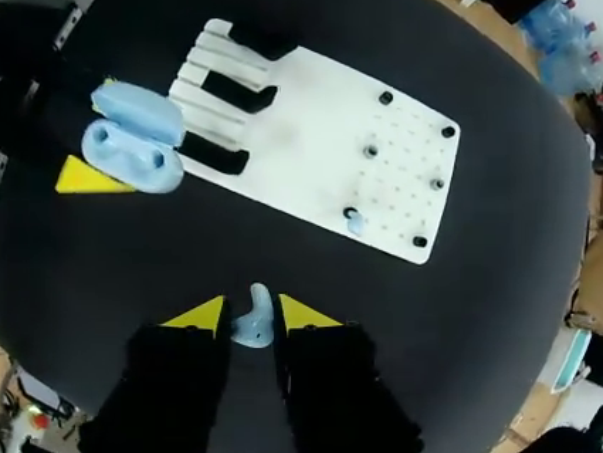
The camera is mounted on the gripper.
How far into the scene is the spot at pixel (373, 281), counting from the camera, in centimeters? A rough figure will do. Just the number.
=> 29
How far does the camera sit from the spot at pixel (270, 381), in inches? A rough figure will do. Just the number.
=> 11
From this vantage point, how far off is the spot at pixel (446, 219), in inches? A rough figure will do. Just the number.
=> 12
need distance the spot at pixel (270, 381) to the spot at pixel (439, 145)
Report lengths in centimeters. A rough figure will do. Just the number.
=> 30
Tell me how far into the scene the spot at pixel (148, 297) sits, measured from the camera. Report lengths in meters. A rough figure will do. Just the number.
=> 0.26
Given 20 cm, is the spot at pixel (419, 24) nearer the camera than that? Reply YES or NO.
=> NO.
